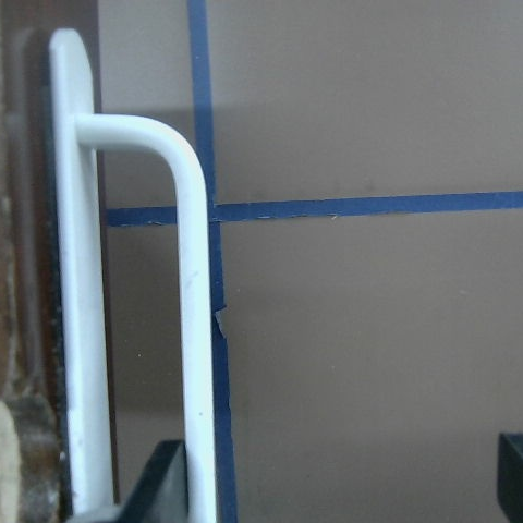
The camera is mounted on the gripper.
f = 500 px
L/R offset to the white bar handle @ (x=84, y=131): Left: 2.9 in.
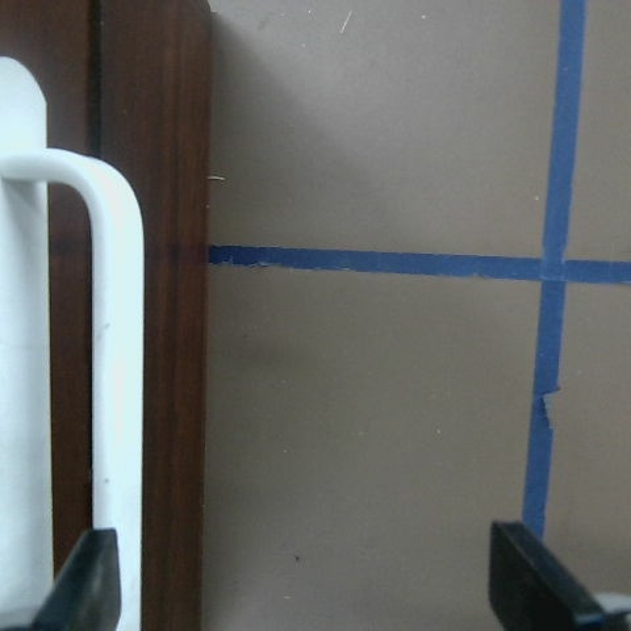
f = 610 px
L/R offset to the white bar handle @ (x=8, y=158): Left: 2.8 in.
